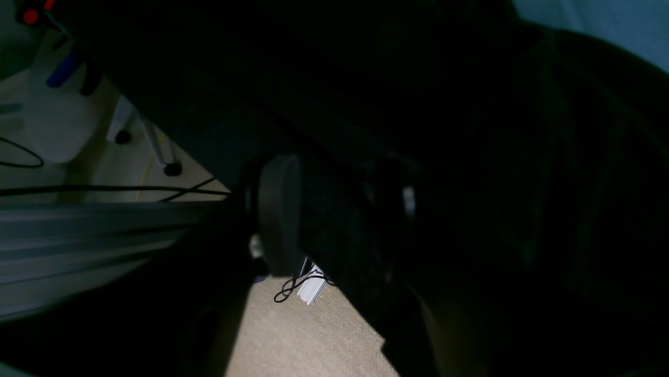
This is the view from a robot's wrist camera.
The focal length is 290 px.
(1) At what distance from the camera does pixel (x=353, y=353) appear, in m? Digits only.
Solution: 0.973
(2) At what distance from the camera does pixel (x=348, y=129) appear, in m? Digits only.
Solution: 0.175
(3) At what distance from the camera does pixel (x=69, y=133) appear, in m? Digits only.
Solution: 0.954
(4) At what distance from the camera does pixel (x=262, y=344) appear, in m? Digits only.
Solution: 1.106
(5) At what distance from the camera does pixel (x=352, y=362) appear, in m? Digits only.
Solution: 0.973
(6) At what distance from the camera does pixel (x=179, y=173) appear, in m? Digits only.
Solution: 1.300
